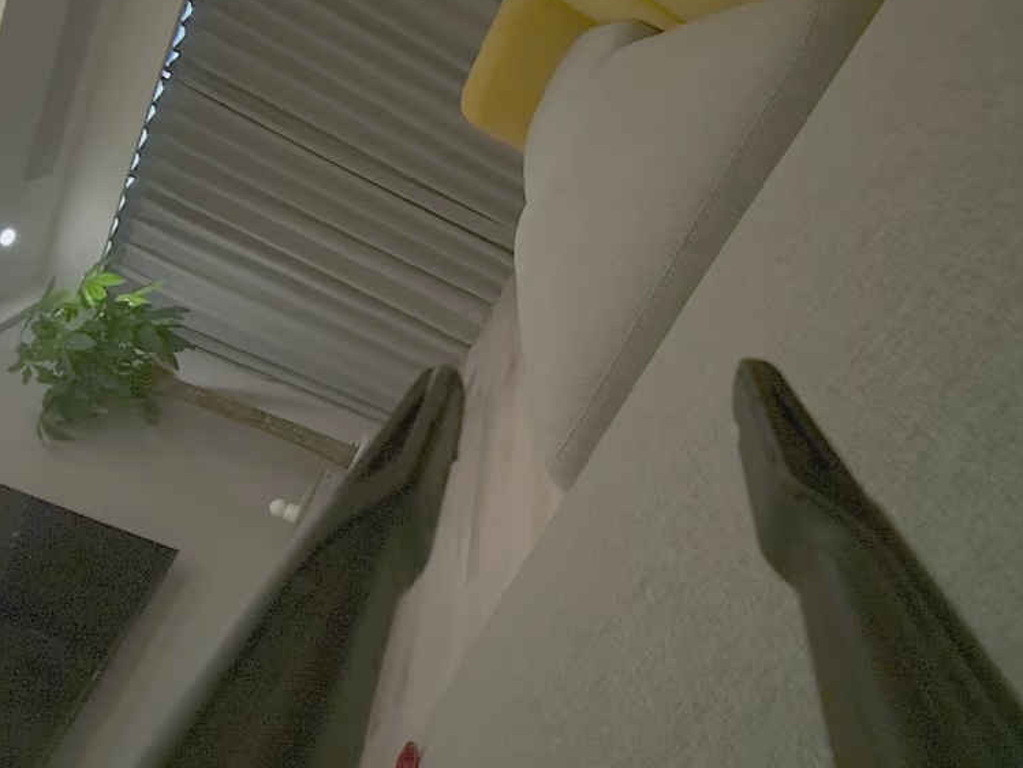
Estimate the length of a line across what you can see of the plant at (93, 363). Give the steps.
Real size ≈ 73.4 cm
Opposite edges: (58, 440), (128, 292)
Apparent size = √((128 − 58)² + (440 − 292)²) = 164 px
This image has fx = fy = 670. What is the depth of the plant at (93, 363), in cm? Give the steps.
Distance from the camera = focal length × real size ÷ apparent size = 670 × 73.4 ÷ 164 = 299.9 cm
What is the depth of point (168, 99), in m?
3.499
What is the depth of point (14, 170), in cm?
313.1
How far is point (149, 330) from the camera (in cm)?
316.9
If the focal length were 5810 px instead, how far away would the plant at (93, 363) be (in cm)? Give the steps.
Distance from the camera = focal length × real size ÷ apparent size = 5810 × 73.4 ÷ 164 = 2600.3 cm
